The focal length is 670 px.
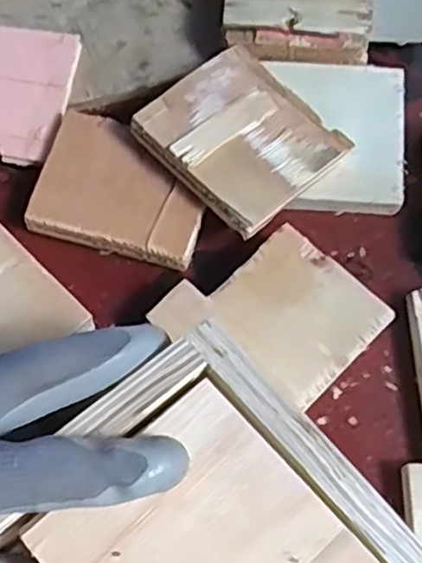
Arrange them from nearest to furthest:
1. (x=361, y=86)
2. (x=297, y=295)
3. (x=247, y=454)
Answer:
1. (x=247, y=454)
2. (x=297, y=295)
3. (x=361, y=86)

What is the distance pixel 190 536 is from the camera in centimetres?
22.9

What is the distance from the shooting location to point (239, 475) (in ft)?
0.790

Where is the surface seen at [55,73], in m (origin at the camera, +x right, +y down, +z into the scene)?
(-0.092, -0.121, 0.406)

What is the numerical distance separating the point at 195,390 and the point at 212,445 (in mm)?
22

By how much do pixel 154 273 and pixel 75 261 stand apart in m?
0.045

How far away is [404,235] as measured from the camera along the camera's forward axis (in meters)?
0.386

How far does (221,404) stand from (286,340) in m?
0.098

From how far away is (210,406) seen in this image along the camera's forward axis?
0.249 meters

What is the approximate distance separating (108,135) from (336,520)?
246 mm

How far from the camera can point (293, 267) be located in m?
0.357

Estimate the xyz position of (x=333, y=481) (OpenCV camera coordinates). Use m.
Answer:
(0.043, 0.072, 0.241)

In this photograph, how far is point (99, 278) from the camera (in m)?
0.369

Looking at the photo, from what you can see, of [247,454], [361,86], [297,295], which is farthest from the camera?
[361,86]

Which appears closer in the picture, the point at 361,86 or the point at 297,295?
the point at 297,295

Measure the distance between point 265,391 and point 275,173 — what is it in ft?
0.491

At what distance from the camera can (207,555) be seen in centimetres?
22.7

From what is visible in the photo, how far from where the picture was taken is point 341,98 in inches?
16.13

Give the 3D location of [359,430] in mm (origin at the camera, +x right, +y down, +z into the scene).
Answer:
(74, 76, 342)

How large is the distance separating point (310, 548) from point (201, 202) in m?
0.197

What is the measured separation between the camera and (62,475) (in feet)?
0.691

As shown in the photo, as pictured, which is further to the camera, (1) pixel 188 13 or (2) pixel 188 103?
(1) pixel 188 13
